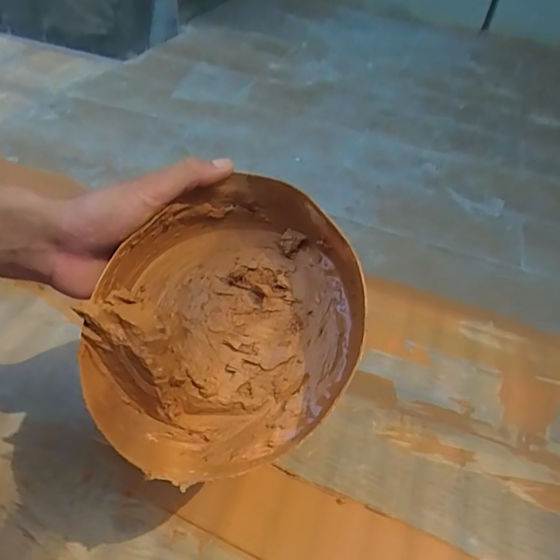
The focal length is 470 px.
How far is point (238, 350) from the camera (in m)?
0.270
